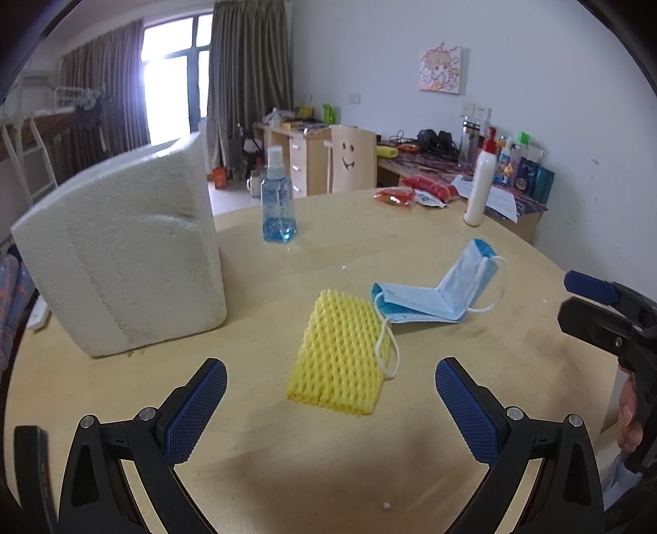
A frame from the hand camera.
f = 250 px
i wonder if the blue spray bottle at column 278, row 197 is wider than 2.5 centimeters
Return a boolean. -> true
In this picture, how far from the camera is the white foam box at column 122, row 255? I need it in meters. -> 0.135 meters
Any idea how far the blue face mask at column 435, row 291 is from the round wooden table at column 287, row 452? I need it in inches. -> 8.1 inches
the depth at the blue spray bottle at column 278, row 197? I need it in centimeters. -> 29.9 centimeters
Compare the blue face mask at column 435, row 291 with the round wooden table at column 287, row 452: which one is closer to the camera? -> the round wooden table
